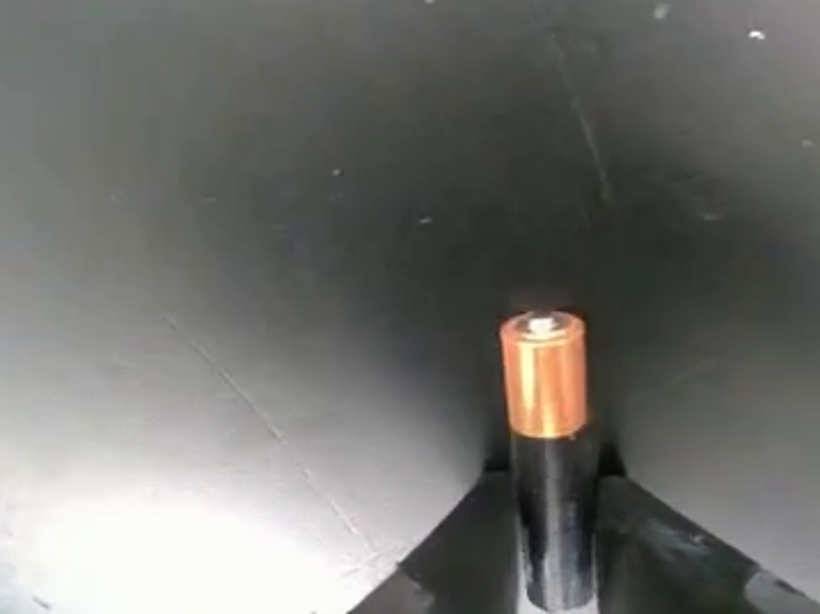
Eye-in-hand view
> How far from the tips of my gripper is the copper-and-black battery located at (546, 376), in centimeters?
~2.5 cm
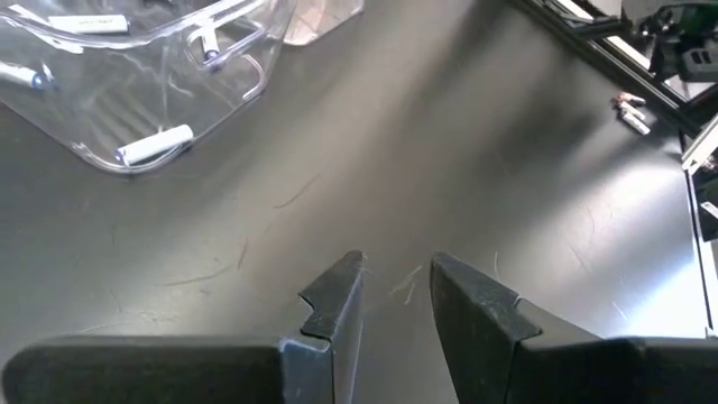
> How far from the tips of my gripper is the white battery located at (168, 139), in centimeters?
~18.9 cm
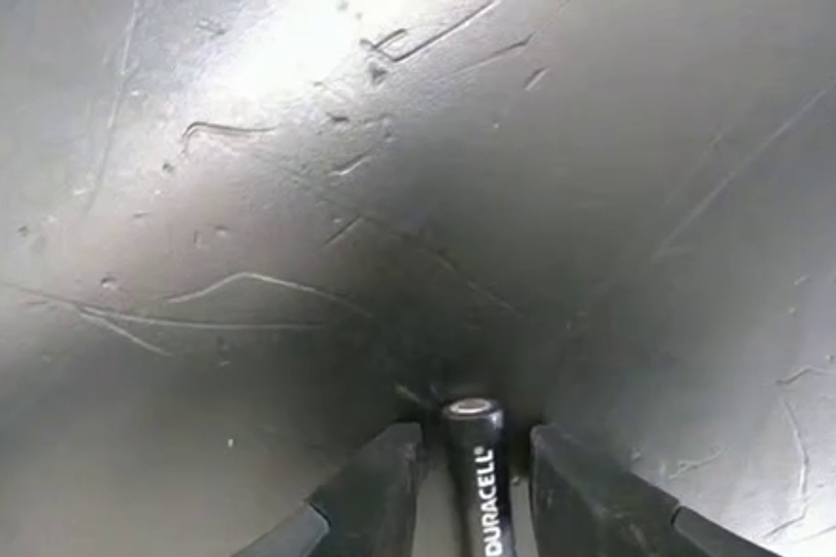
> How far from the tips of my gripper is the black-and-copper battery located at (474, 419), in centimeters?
~0.9 cm
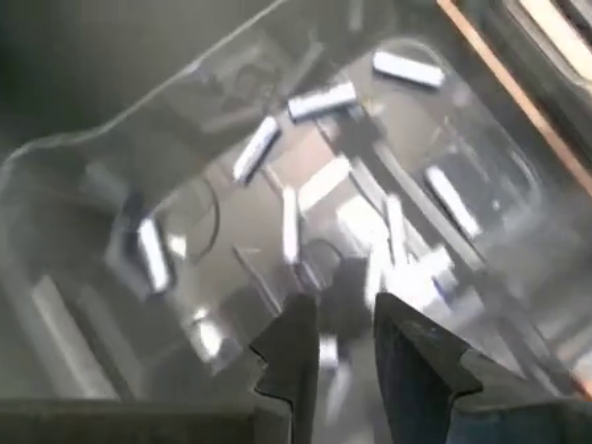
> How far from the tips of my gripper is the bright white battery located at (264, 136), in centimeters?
~16.8 cm
